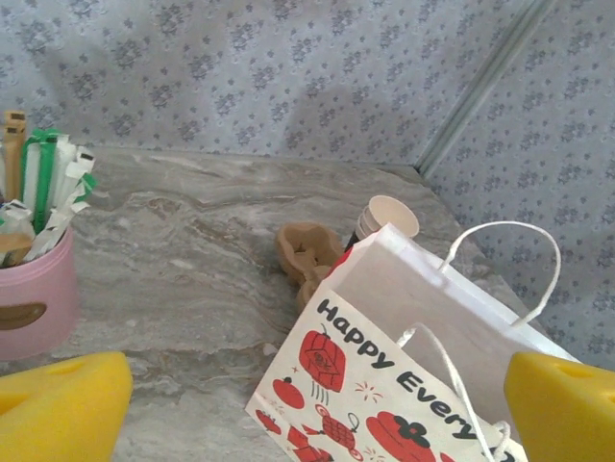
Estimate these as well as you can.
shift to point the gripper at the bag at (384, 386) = right 51 mm and down 150 mm
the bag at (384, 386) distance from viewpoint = 276 mm
